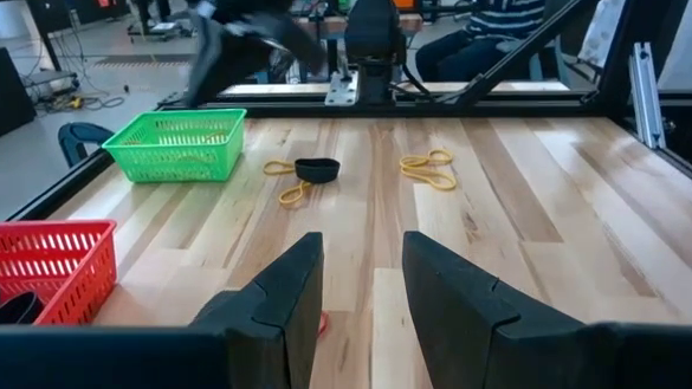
Identify whether the green basket at pixel [176, 146] is left or right of the gripper in the image. Answer: That's left.
Along the approach vector, what's the offset from the TCP to the red basket at pixel [47, 258]? Answer: Looks like 0.188 m.
What is the lateral distance, with direction, from the gripper tips to the red basket at pixel [47, 258]? Answer: Close to 0.257 m left.
Teleop check — nudging the hand 0.58 m forward, would it still be short of the green basket at pixel [176, 146]? Yes or no? Answer: No
Which vertical way does the arm shift, in its camera's picture, to aim straight at the red basket at pixel [47, 258]? Answer: It has to go down to point at the red basket at pixel [47, 258].
